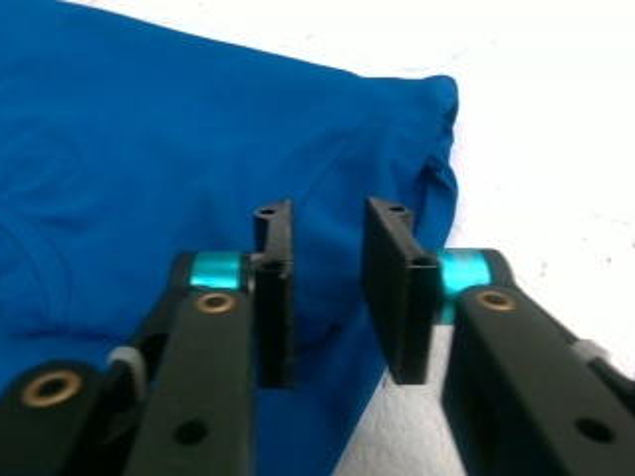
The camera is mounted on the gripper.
### Between the surface at (282, 268) and the surface at (324, 56), what's the distance? Measure in inches. Tell me briefly.
About 6.2 in, straight-line.

### Checking: how far is the surface at (560, 110) from my camera right now? Measure in inches. Tell me briefly.
About 6.9 in.

### Looking at this photo, would you say the surface at (282, 268) is nearer to the camera than the surface at (411, 415)? Reply YES or NO.
YES

### Which is at less depth: the surface at (324, 56) or the surface at (120, 262)? Answer in a sentence.
The surface at (120, 262) is nearer the lens.

